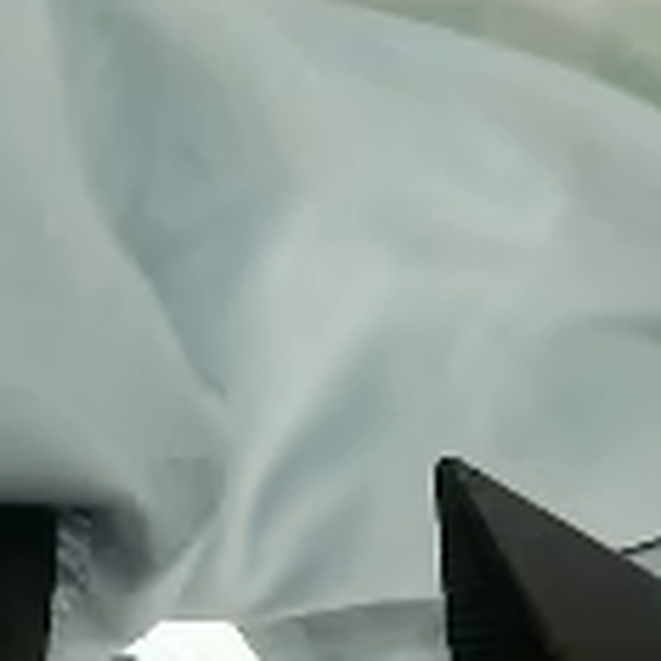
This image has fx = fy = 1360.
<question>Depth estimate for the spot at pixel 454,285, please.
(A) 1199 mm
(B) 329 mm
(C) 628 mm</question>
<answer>B</answer>
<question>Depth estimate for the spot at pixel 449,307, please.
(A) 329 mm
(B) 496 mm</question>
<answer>A</answer>
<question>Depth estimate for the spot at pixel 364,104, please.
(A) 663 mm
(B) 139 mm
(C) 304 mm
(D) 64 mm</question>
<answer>C</answer>
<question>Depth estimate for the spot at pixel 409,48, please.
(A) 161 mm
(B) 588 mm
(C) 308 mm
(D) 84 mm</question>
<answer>C</answer>
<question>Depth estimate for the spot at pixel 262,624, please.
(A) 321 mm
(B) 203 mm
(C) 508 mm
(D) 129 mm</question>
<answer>A</answer>
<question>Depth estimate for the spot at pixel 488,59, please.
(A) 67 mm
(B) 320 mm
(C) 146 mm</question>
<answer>B</answer>
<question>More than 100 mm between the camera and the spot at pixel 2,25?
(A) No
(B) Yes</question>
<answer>B</answer>
